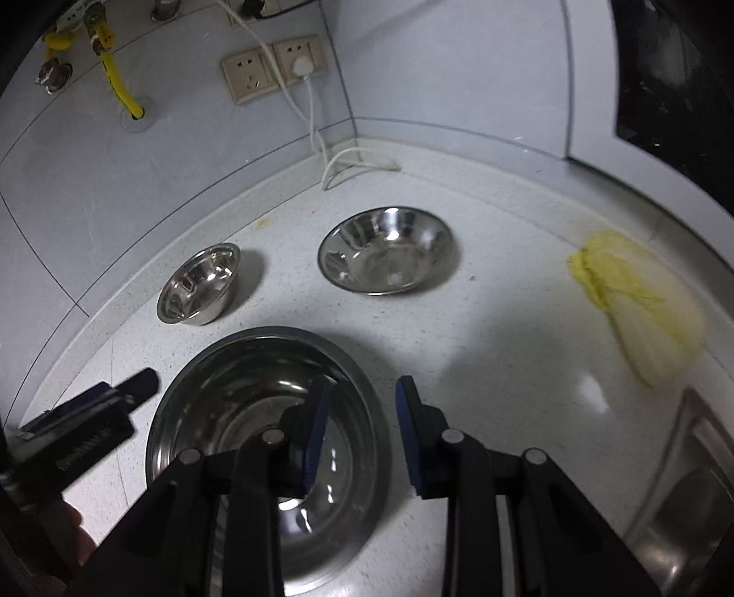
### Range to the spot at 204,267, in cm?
32 cm.

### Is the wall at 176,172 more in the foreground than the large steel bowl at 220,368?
No.

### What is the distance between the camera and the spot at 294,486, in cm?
6 cm.

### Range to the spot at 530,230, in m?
0.29 m.

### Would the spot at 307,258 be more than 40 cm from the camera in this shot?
No.

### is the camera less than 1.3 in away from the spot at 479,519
No.

